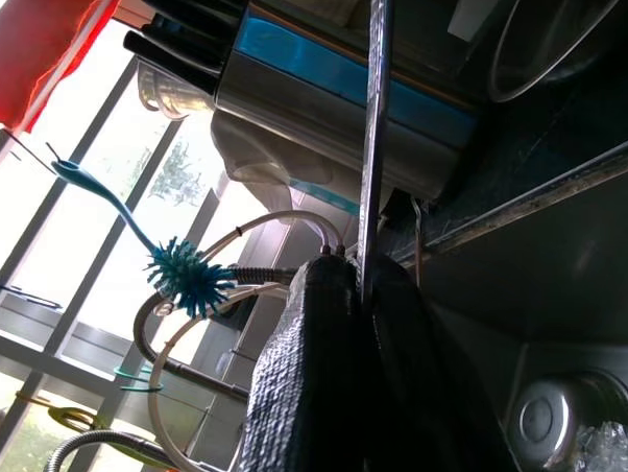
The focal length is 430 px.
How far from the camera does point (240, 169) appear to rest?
1.655 feet

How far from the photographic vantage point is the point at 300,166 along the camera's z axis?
1.542 feet

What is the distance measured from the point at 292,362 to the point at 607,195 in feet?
0.696

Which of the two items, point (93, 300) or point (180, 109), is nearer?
point (180, 109)

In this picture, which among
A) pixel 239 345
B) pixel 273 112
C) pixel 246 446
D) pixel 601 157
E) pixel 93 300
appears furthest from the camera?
pixel 93 300

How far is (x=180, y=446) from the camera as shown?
0.535 m

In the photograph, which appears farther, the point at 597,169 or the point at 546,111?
the point at 546,111

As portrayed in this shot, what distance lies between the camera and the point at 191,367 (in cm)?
56.9

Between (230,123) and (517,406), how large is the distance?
1.527ft

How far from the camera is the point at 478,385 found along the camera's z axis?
6.1 cm

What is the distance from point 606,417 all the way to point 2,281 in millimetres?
771

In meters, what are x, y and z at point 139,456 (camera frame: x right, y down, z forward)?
(-0.214, 0.270, 0.504)

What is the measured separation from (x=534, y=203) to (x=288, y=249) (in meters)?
0.397

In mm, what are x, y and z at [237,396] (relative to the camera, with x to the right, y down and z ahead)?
(-93, 194, 502)

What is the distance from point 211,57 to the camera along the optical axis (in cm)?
38.3

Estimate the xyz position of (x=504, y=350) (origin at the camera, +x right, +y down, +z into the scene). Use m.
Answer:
(0.251, 0.151, 0.540)

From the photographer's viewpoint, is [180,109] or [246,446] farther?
[180,109]

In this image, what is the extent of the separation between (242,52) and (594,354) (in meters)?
0.463

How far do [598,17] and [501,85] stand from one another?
4.68 inches

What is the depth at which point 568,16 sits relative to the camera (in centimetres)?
28.0

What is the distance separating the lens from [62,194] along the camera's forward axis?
2.073ft

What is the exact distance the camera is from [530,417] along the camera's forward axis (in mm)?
443

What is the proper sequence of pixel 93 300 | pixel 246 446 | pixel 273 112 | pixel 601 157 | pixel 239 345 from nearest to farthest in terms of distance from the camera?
pixel 246 446 < pixel 601 157 < pixel 273 112 < pixel 239 345 < pixel 93 300
